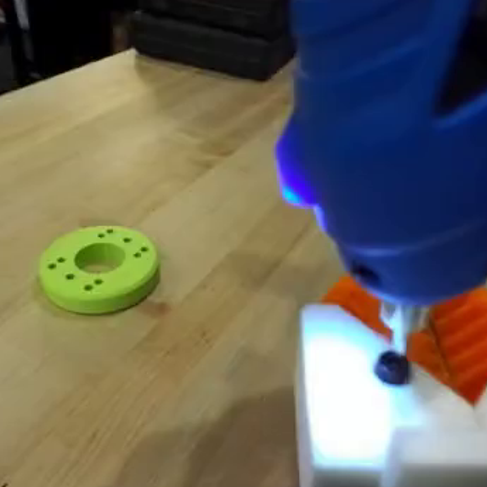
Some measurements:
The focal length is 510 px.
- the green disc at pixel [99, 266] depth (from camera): 41.5 centimeters.
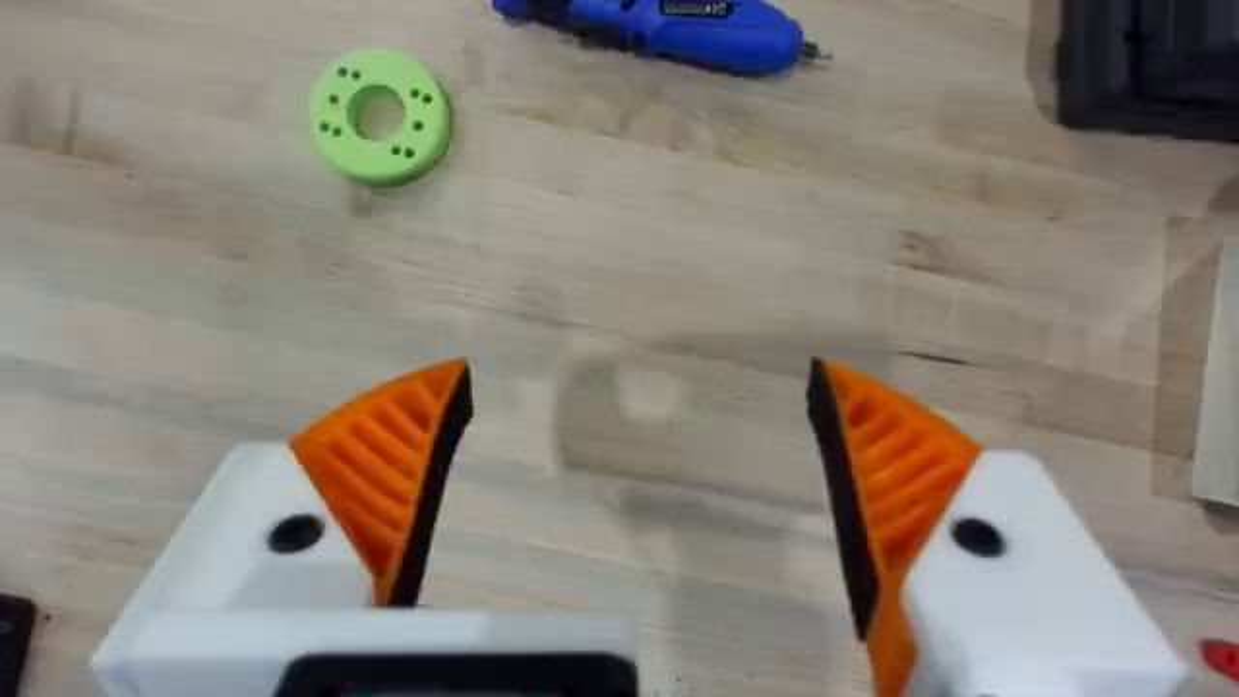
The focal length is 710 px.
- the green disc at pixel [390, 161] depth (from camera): 46.3 centimeters.
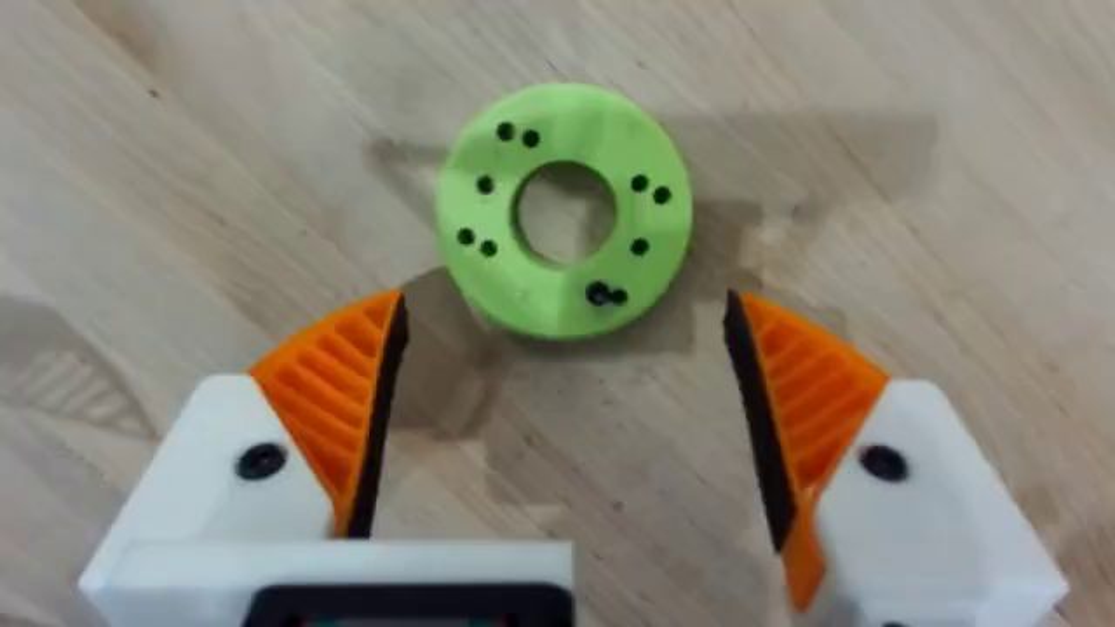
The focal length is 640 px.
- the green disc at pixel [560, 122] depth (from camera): 22.1 centimeters.
